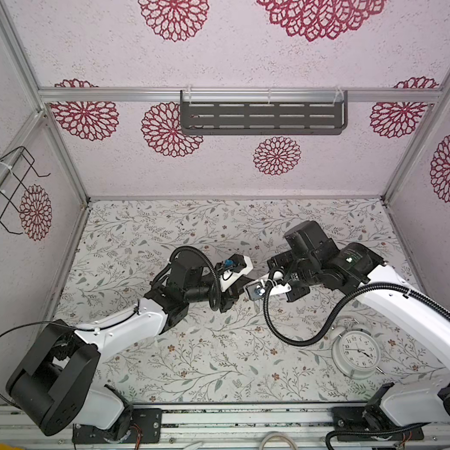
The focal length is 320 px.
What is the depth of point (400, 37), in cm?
84.4
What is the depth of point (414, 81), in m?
0.939
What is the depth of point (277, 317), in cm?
93.4
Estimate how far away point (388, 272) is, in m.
0.506
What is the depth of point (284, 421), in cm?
77.5
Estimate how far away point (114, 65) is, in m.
0.895
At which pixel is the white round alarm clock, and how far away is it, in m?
(356, 354), 0.826 m
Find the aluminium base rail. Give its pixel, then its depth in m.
(192, 426), 0.770 m
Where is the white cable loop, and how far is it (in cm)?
(262, 443), 72.0 cm
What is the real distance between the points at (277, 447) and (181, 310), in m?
0.399
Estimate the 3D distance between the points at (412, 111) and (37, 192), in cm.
120.4
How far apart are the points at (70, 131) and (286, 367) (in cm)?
98.5
